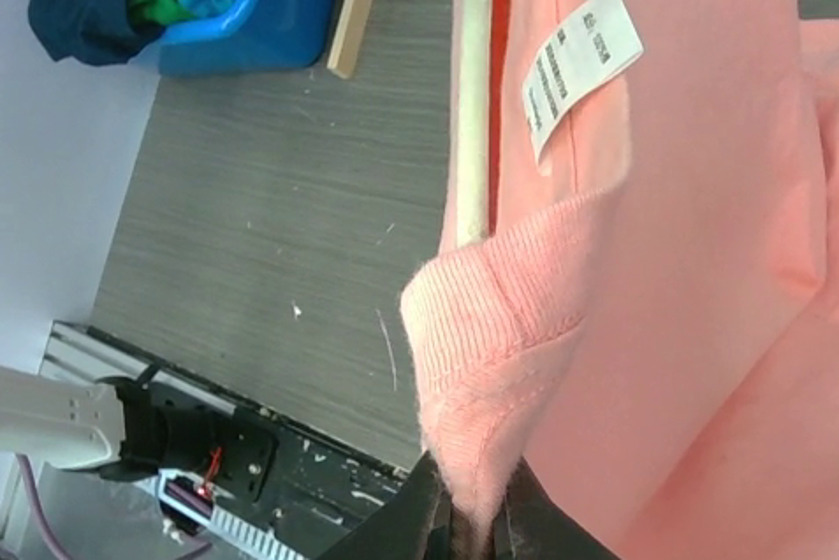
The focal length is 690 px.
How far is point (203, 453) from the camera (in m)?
0.680
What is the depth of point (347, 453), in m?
0.633
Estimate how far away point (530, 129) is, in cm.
16.0
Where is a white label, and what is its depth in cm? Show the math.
Pixel: (591, 46)
Endpoints: (527, 115), (626, 12)
Apparent size = sqrt((626 - 527)**2 + (115 - 12)**2) = 143 px
Physical size ~ 2.9 cm
Distance from the camera = focal length * physical size / apparent size = 690 * 2.9 / 143 = 14.0 cm
